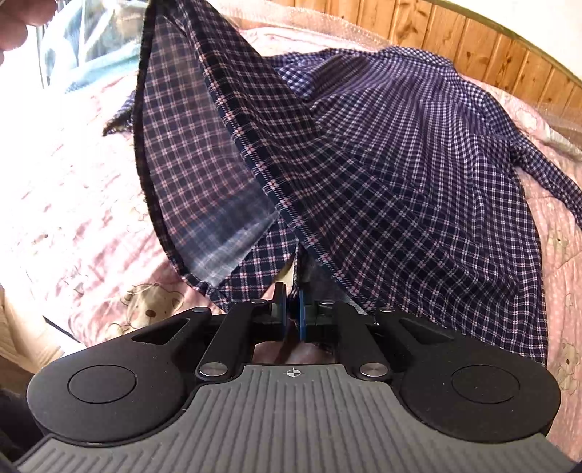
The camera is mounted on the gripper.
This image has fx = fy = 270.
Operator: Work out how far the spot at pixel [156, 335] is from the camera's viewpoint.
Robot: The spot at pixel [156, 335] lies at roughly 70 millimeters from the camera.
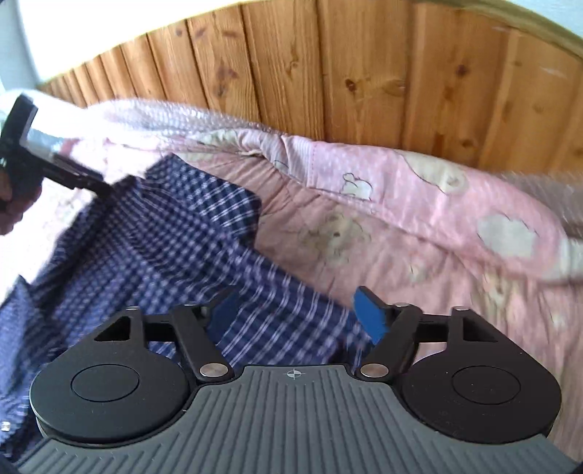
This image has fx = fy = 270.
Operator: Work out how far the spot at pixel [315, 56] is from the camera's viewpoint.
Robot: The spot at pixel [315, 56] lies at roughly 233 millimeters from the camera.
